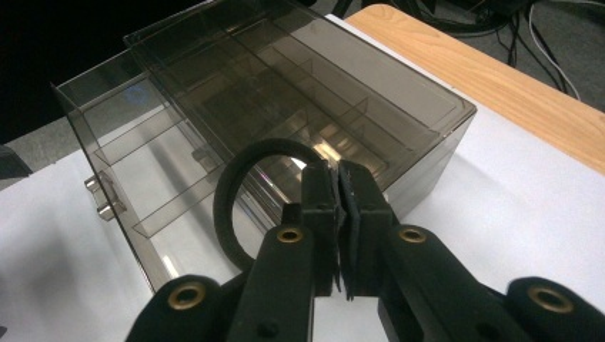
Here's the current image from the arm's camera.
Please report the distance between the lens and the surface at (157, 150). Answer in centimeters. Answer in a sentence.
Along the camera's viewing axis, the surface at (157, 150) is 31.6 cm out.

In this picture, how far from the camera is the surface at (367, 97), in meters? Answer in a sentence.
The z-distance from the camera to the surface at (367, 97) is 0.252 m.

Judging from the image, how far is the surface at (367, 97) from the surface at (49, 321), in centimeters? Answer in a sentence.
In the real scene, the surface at (367, 97) and the surface at (49, 321) are separated by 30.0 cm, point to point.

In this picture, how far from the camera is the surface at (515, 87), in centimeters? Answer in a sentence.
The range from the camera to the surface at (515, 87) is 35.0 cm.

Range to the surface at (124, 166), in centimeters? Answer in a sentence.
Seen from the camera, the surface at (124, 166) lies at a depth of 31.0 cm.

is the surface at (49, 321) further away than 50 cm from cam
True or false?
false

